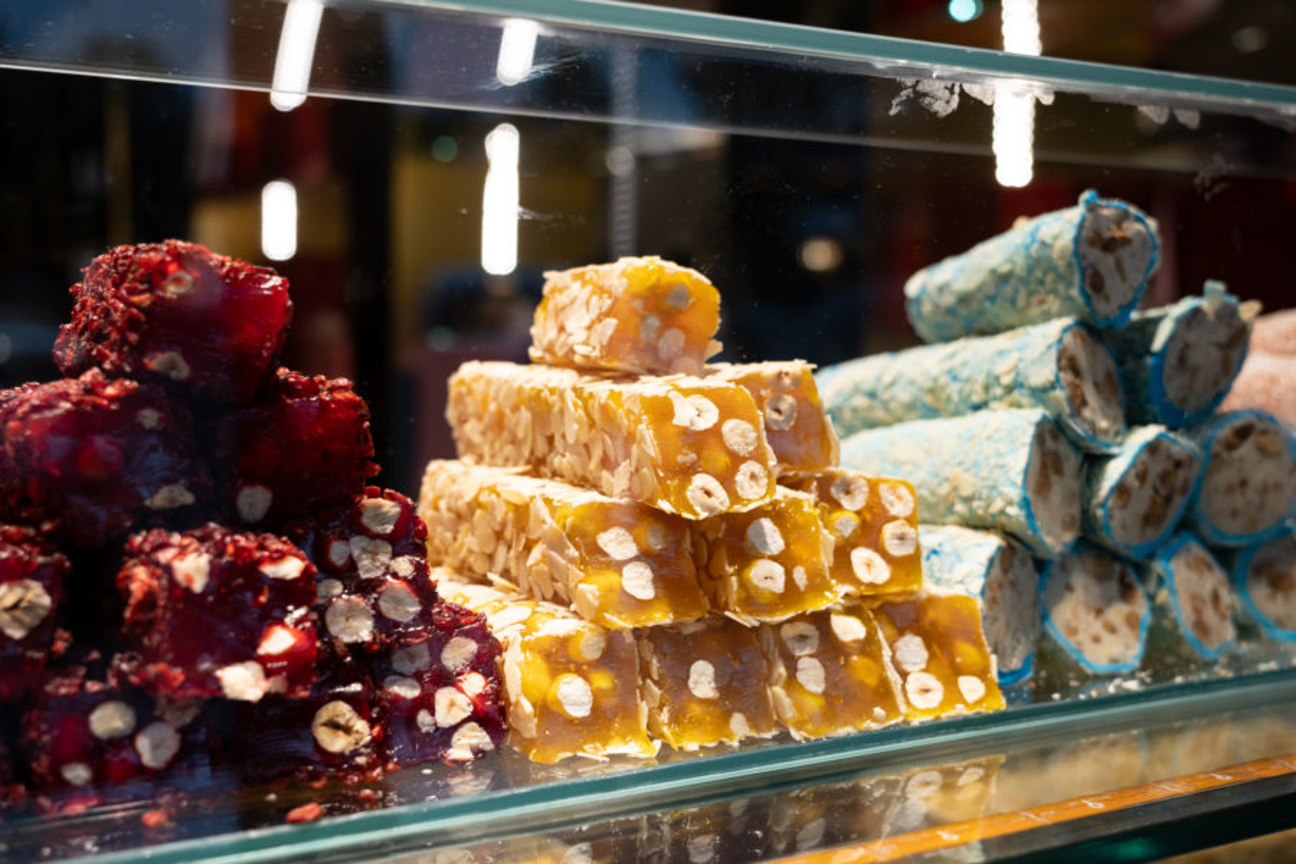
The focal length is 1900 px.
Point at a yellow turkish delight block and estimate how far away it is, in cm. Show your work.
Location: (619, 434)
Endpoints: (450, 402), (772, 465)
Span in the image = √((772 − 450)² + (465 − 402)²) = 328 px
Actual span ≈ 9.4 cm
Depth = focal length × actual span ÷ span in the image = 1900 × 9.4 ÷ 328 = 54.5 cm
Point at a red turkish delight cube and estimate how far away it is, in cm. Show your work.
Location: (177, 318)
Endpoints: (74, 313), (287, 327)
Span in the image = √((287 − 74)² + (327 − 313)²) = 213 px
Actual span ≈ 5.4 cm
Depth = focal length × actual span ÷ span in the image = 1900 × 5.4 ÷ 213 = 48.2 cm
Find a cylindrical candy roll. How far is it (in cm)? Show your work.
Location: (985, 382)
Endpoints: (821, 388), (1118, 379)
Span in the image = √((1118 − 821)² + (388 − 379)²) = 297 px
Actual span ≈ 10.6 cm
Depth = focal length × actual span ÷ span in the image = 1900 × 10.6 ÷ 297 = 67.8 cm
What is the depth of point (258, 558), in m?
0.467
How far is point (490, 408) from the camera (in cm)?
63.6
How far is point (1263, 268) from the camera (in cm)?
71.5
